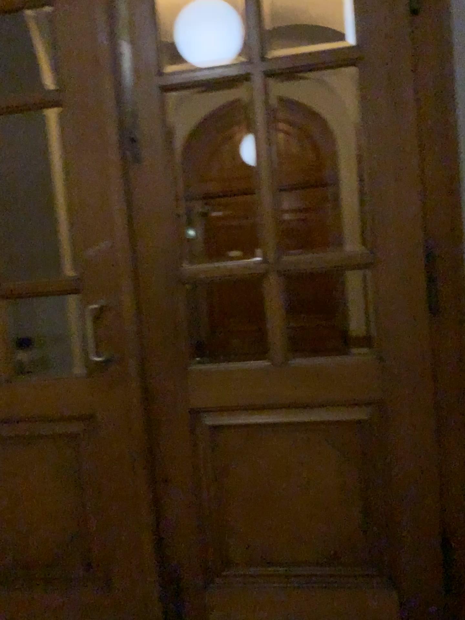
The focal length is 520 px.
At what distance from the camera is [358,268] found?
71.6 inches

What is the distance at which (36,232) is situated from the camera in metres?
2.06

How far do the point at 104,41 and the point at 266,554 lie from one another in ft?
6.54

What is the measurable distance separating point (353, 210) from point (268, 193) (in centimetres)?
30

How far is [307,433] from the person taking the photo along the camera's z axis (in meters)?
1.90

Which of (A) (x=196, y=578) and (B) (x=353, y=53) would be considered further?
(A) (x=196, y=578)

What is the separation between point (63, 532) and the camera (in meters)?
2.05

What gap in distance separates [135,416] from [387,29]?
5.37 ft

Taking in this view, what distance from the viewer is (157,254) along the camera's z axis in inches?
75.4

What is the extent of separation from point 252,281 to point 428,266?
0.62 m

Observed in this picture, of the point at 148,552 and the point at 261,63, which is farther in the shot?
the point at 148,552

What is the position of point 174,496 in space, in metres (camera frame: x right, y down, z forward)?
(-0.22, 0.74, 1.98)

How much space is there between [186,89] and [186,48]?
0.45ft

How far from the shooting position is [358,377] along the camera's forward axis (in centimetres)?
185

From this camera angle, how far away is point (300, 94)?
73.3 inches

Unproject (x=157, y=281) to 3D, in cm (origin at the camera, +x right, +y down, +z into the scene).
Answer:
(-27, -8, 192)

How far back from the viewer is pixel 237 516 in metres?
1.97

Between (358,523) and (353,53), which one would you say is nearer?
(353,53)

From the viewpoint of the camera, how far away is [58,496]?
6.73 feet

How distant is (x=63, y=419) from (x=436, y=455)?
141cm

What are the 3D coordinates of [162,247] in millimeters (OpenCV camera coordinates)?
(-256, -208, 1921)
